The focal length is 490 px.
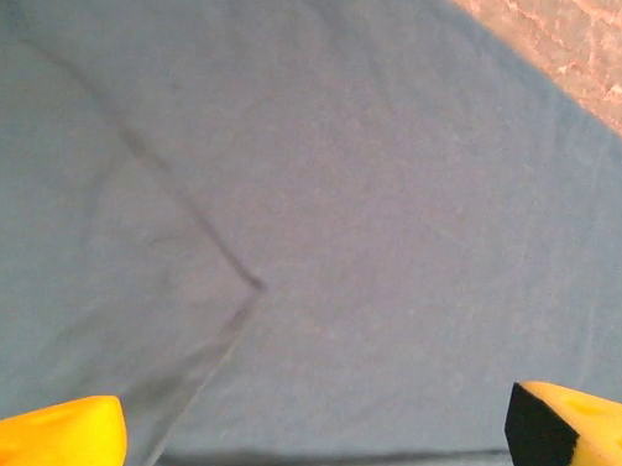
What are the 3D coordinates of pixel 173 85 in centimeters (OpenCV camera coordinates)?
(-5.2, -5.5, 18.1)

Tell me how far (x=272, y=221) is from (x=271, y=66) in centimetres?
6.4

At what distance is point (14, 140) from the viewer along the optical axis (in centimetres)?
16.0

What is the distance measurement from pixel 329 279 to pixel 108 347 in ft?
0.321

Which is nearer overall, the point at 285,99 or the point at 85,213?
the point at 85,213

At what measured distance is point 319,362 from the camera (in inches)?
9.07

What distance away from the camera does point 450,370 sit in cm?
27.2

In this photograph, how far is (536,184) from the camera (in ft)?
0.927

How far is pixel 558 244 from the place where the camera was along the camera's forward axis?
29.9 cm

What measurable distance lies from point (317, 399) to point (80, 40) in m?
0.181

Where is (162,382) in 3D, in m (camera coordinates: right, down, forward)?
(-0.060, 0.061, 0.196)

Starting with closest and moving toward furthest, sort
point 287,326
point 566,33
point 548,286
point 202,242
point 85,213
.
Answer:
point 85,213 → point 202,242 → point 287,326 → point 566,33 → point 548,286

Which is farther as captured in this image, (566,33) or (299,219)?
(566,33)

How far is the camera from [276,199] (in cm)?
20.8

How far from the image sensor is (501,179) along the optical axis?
26.9cm

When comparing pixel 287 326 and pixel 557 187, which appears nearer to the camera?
pixel 287 326

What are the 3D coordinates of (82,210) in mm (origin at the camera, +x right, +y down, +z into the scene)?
(-82, -8, 173)

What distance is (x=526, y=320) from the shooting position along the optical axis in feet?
0.970

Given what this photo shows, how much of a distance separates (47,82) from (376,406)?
20.6 cm

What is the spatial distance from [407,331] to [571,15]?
204mm

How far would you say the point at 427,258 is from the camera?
0.252 m

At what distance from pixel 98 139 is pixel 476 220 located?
0.192m

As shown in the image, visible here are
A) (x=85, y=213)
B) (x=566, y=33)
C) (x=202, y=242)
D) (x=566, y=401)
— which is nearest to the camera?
(x=566, y=401)
